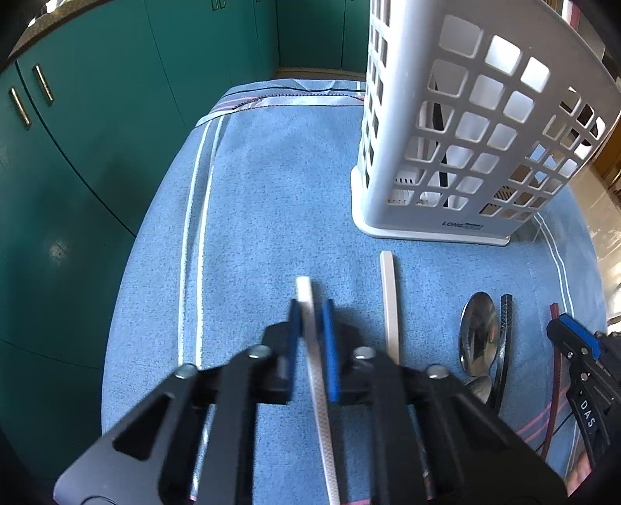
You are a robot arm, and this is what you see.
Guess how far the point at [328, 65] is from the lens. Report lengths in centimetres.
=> 126.5 cm.
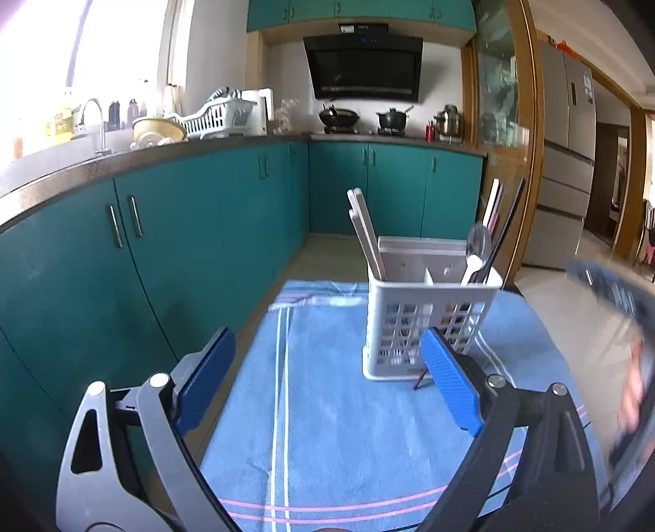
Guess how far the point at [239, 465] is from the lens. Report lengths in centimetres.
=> 18.8 cm.
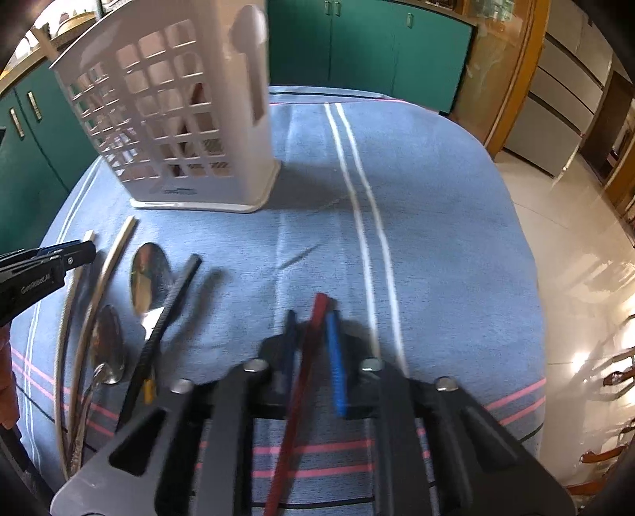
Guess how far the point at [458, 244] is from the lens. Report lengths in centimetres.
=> 15.5 cm.
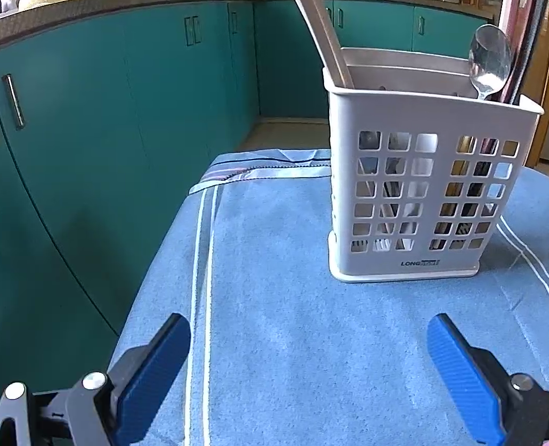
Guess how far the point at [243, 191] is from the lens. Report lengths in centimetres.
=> 35.9 cm.
